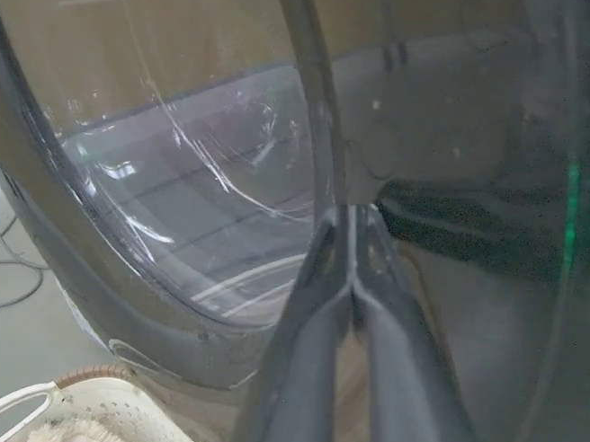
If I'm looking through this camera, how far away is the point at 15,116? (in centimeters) Approximately 34.7 cm.
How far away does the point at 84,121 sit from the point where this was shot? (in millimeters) 341 mm.
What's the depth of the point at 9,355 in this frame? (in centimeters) I'd estimate 69.2 cm.
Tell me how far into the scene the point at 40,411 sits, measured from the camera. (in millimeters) The camera is 465 mm from the point at 40,411.
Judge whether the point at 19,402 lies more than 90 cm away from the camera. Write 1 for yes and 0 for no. 0
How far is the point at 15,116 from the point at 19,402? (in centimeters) Roughly 27.7 cm in a straight line.
